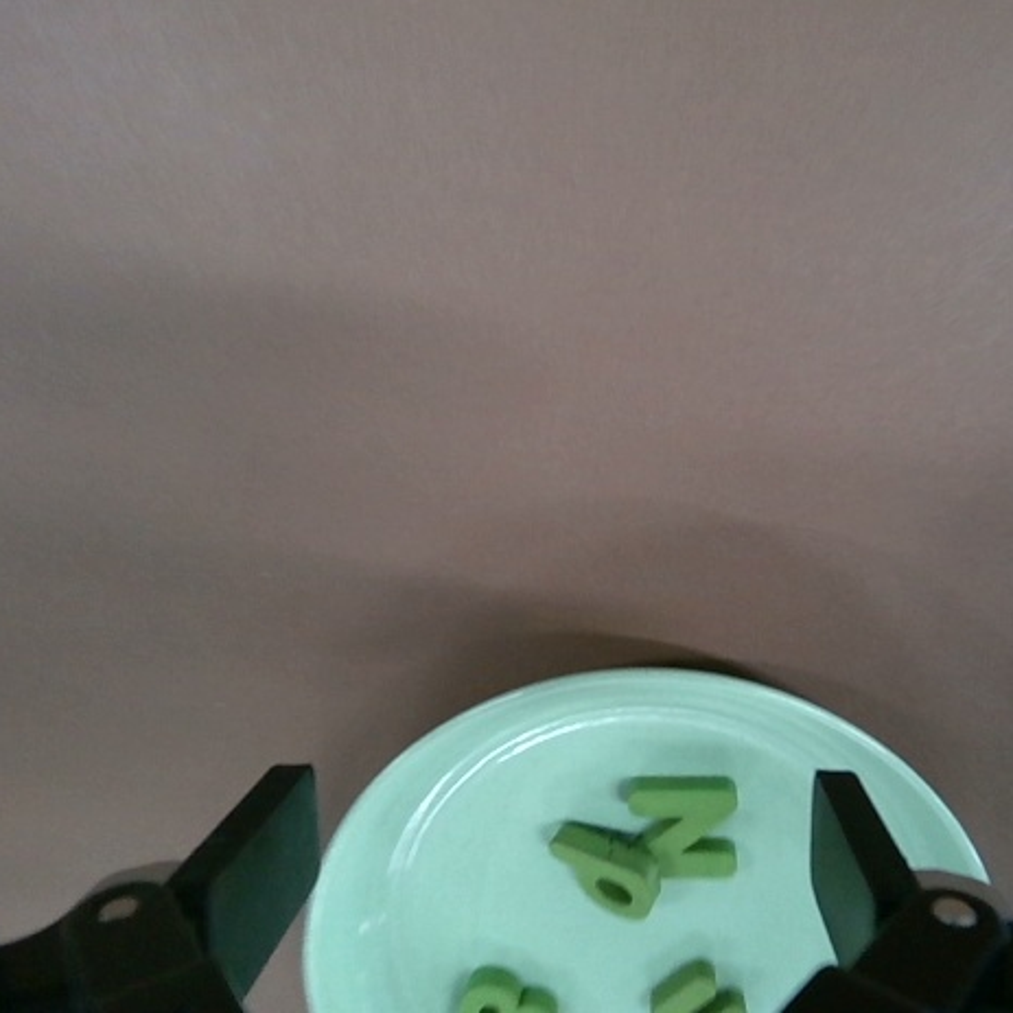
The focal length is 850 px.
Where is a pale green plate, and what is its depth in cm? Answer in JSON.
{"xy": [443, 882], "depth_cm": 25.8}
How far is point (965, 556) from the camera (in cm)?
23.1
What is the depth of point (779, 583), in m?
0.236
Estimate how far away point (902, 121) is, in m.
0.208
